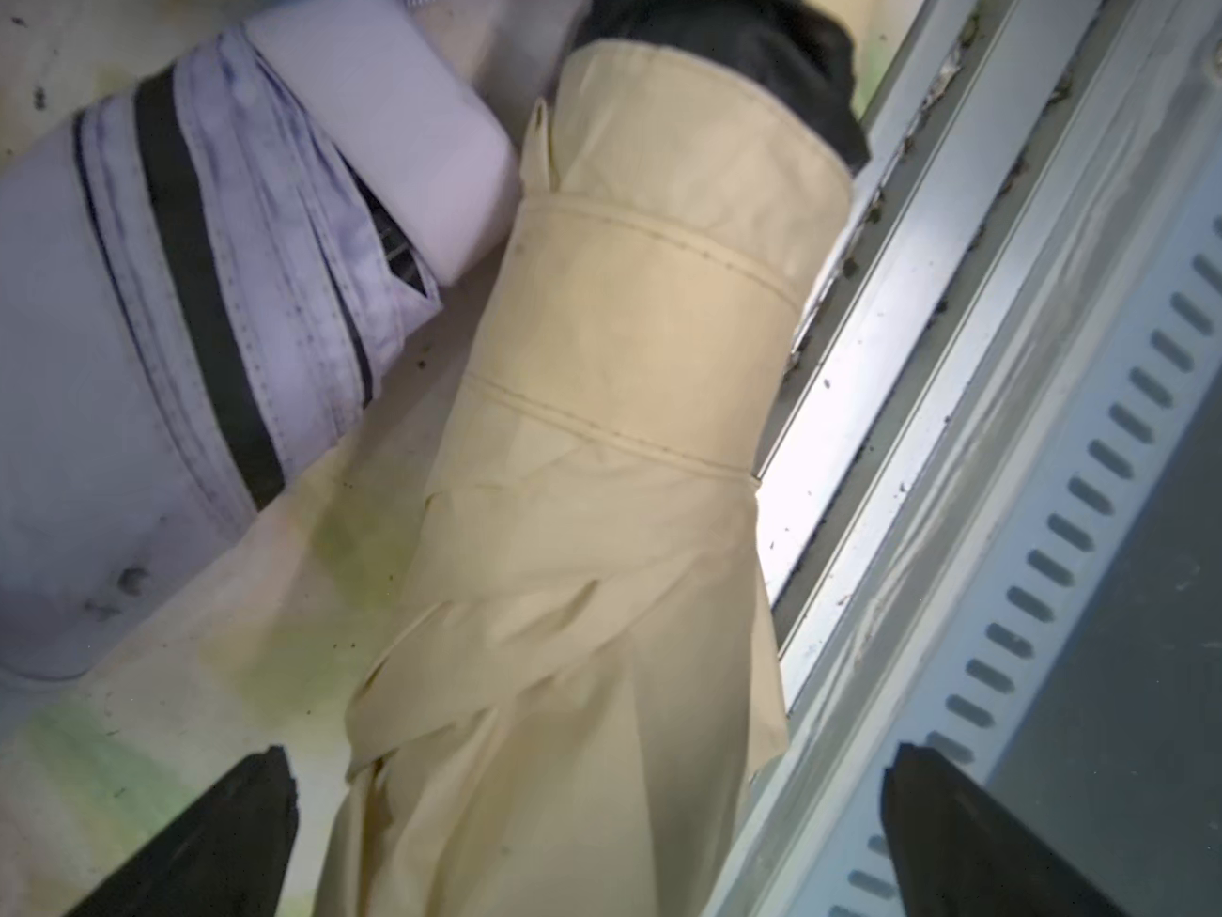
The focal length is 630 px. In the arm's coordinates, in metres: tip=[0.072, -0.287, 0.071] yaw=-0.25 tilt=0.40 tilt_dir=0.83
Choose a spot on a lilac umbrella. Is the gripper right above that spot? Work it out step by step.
Lilac umbrella: pixel (22, 428)
Spot straight below the gripper: (590, 788)
Error right in the picture ~ -0.080 m
Error up in the picture ~ 0.051 m
Picture right, in the arm's axes = (cos(yaw), sin(yaw)) = (cos(-0.25), sin(-0.25)) = (0.969, -0.247)
Picture up, in the arm's axes = (-sin(yaw), cos(yaw)) = (0.247, 0.969)
Move = error right * picture right + error up * picture up = -0.080 * (0.969, -0.247) + 0.051 * (0.247, 0.969) = (-0.065, 0.069) m
Goal = tip + move = (0.072, -0.287) + (-0.065, 0.069) = (0.007, -0.218) m
Length of the move = sqrt((-0.065)**2 + 0.069**2) = 0.095 m
Lined up (within 0.02 m)? 0.095 >= 0.02, so no
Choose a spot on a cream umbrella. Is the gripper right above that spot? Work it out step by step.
Cream umbrella: pixel (609, 428)
Spot straight below the gripper: (590, 788)
Error right in the picture ~ 0.003 m
Error up in the picture ~ 0.050 m
Picture right, in the arm's axes = (cos(yaw), sin(yaw)) = (cos(-0.25), sin(-0.25)) = (0.969, -0.247)
Picture up, in the arm's axes = (-sin(yaw), cos(yaw)) = (0.247, 0.969)
Move = error right * picture right + error up * picture up = 0.003 * (0.969, -0.247) + 0.050 * (0.247, 0.969) = (0.015, 0.048) m
Goal = tip + move = (0.072, -0.287) + (0.015, 0.048) = (0.087, -0.239) m
Length of the move = sqrt(0.015**2 + 0.048**2) = 0.050 m
Lined up (within 0.02 m)? 0.050 >= 0.02, so no
